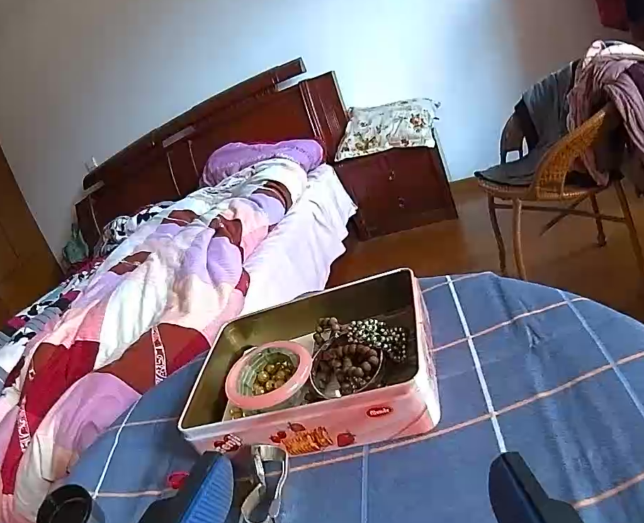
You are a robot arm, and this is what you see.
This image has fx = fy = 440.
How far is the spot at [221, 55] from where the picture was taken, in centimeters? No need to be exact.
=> 241 centimeters
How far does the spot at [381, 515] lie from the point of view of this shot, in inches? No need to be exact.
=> 9 inches
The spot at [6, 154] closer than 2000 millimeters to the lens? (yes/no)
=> no
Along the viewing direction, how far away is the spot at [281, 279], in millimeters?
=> 1317 millimeters
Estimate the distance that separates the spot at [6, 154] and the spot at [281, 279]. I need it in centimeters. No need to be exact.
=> 330 centimeters
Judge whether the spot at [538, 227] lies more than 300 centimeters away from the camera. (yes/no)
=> no
